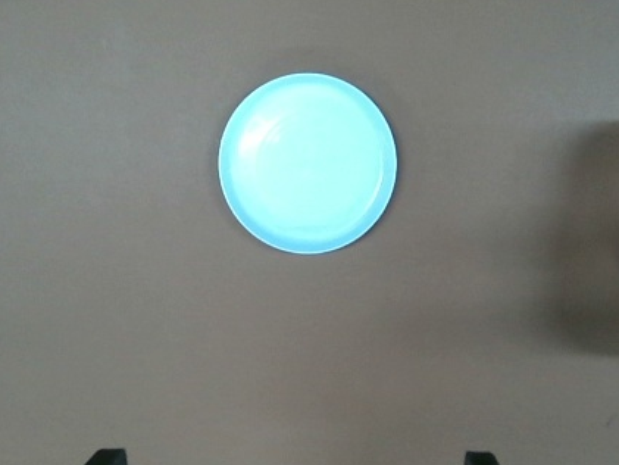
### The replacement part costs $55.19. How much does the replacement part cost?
$55.19

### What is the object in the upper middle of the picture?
A light blue plate

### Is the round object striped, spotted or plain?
Plain

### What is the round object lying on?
A flat grey-brown surface

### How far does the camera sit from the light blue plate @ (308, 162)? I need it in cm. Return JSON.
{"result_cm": 61.2}

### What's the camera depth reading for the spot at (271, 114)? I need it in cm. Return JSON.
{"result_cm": 60.6}

